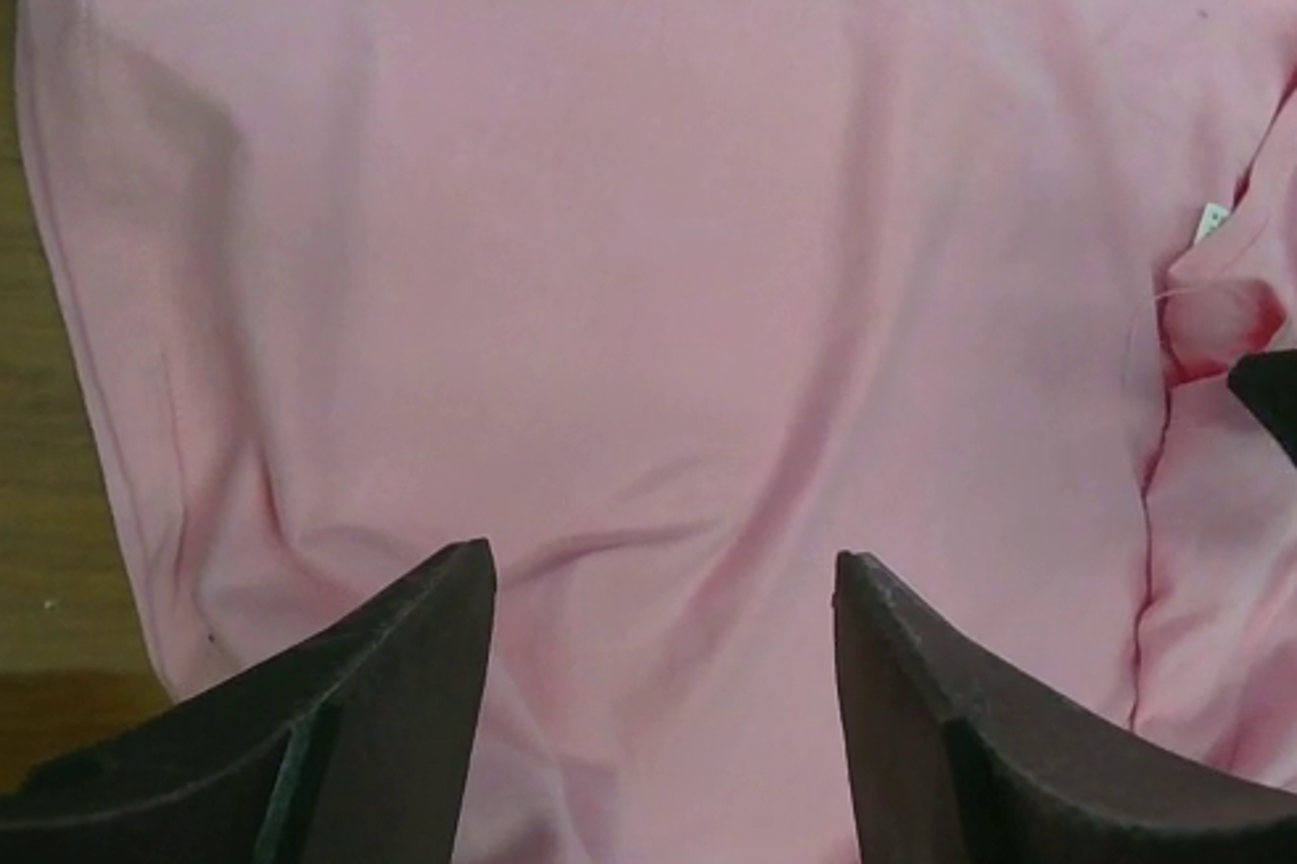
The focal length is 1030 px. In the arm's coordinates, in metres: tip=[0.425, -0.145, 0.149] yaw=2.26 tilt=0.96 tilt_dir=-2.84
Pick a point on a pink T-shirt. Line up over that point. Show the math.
Pink T-shirt: at (661, 175)
Spot straight below the gripper: (430, 497)
Offset right in the picture ≈ 0.064 m
Offset up in the picture ≈ 0.090 m
Picture right, in the arm's axes = (cos(yaw), sin(yaw)) = (cos(2.26), sin(2.26)) = (-0.636, 0.772)
Picture up, in the arm's axes = (-sin(yaw), cos(yaw)) = (-0.772, -0.636)
Move = offset right · picture right + offset up · picture up = 0.064 · (-0.636, 0.772) + 0.090 · (-0.772, -0.636) = (-0.110, -0.008) m
Goal = tip + move = (0.425, -0.145) + (-0.110, -0.008) = (0.315, -0.153) m
Length of the move = √((-0.110)² + (-0.008)²) = 0.110 m
Lined up to begin with (within 0.02 m)? 0.110 ≥ 0.02, so no
